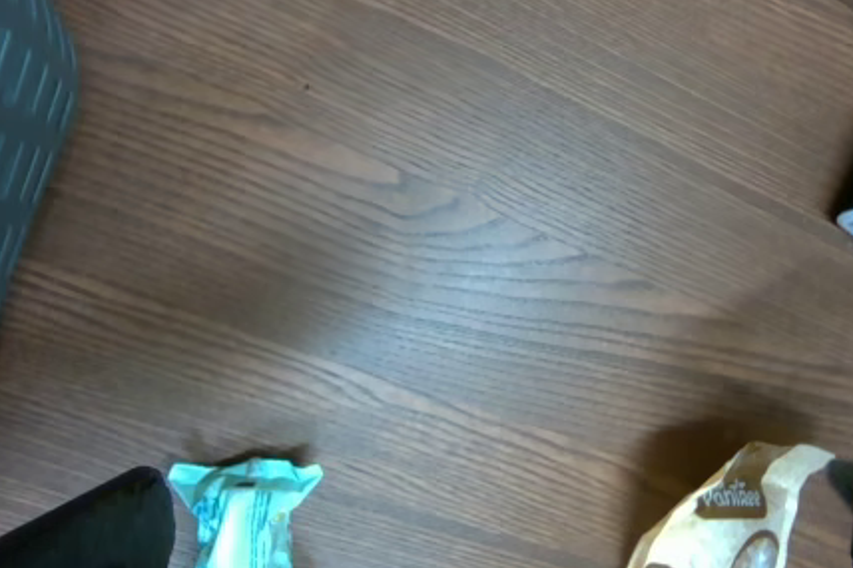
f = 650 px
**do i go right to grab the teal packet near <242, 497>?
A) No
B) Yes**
A)

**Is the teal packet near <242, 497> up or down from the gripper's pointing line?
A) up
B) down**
B)

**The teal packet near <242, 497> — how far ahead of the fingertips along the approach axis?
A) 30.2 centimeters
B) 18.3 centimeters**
B)

